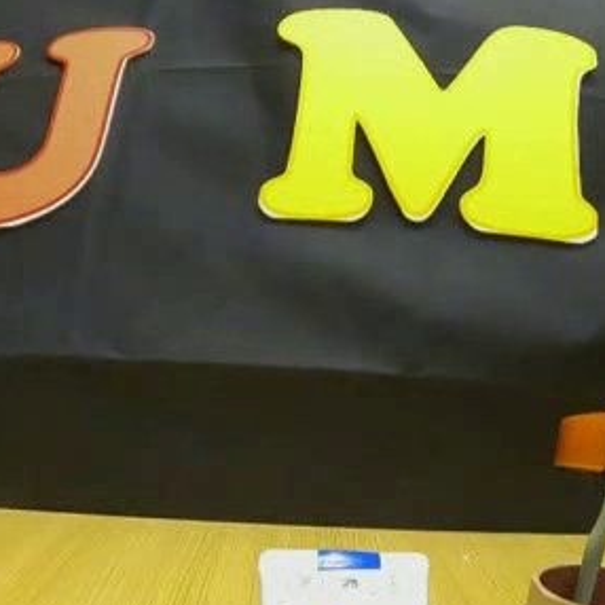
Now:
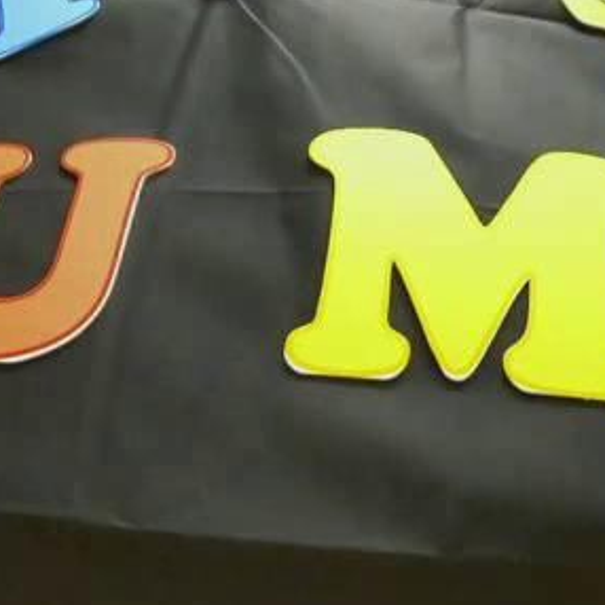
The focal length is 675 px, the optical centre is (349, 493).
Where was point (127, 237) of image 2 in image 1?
[113, 112]
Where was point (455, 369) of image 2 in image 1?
[415, 211]
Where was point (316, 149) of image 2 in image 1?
[285, 27]
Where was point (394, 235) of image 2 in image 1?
[358, 98]
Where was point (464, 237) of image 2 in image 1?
[423, 99]
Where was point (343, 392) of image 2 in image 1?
[313, 233]
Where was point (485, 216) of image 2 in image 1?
[443, 81]
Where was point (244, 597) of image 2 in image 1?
[226, 419]
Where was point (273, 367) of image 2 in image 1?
[249, 214]
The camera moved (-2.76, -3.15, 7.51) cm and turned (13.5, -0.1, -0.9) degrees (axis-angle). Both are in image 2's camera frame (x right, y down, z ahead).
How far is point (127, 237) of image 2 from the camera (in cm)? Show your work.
Same point in image 1: (113, 112)
Lens distortion: too large to triangulate
Depth by eye ≈ 55.3 cm
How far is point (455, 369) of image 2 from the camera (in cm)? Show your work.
Same point in image 1: (415, 211)
Lens distortion: too large to triangulate
Depth by eye ≈ 58.5 cm
